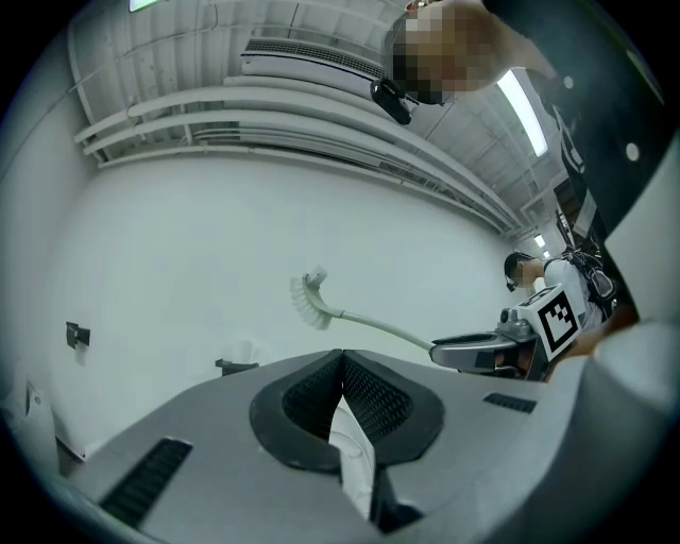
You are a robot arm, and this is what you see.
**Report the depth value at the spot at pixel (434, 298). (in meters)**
Roughly 1.098 meters from the viewpoint.

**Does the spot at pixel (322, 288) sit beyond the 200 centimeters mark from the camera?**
no

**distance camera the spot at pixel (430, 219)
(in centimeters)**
Depth: 151.5 centimeters.

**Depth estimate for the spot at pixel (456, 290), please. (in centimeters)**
It's roughly 122.9 centimeters from the lens.

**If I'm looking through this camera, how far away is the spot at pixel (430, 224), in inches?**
About 57.9 inches.

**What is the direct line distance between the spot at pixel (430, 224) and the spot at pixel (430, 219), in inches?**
Roughly 3.6 inches in a straight line.

